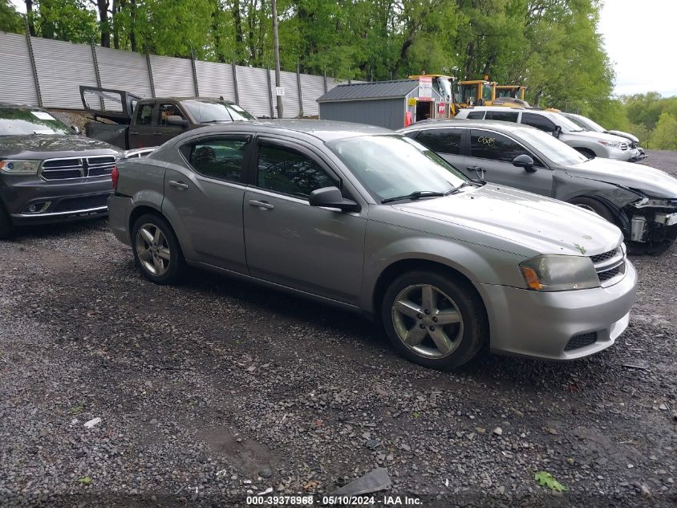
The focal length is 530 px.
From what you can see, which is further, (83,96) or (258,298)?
(83,96)

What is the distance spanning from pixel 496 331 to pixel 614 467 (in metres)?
0.98

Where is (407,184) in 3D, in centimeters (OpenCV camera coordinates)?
(54, -55, 417)

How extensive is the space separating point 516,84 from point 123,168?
4663 centimetres

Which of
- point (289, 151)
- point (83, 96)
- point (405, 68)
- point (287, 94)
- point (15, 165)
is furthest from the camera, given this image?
point (405, 68)

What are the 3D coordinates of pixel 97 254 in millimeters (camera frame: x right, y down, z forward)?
(-2975, 0, 6502)

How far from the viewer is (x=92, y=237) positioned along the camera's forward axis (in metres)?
7.32

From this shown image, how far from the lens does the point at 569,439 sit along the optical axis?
2.94 metres

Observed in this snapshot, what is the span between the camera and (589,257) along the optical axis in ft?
11.2

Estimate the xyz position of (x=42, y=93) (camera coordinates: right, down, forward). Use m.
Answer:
(-10.30, -5.57, 18.30)

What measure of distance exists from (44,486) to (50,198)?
17.7 ft

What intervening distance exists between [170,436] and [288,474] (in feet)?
2.44

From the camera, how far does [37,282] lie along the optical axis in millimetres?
5451

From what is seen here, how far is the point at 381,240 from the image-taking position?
3705 millimetres

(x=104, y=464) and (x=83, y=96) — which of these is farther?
(x=83, y=96)

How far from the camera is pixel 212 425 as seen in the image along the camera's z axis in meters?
3.05

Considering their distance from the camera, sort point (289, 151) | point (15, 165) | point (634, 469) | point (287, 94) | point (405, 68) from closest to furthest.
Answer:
1. point (634, 469)
2. point (289, 151)
3. point (15, 165)
4. point (287, 94)
5. point (405, 68)

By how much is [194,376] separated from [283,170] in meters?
1.76

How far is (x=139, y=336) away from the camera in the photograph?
4186mm

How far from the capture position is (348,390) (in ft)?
11.2

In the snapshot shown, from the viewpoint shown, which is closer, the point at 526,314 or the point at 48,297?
the point at 526,314

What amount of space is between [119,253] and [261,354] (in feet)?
11.4

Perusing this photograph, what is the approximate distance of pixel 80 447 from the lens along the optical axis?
283cm
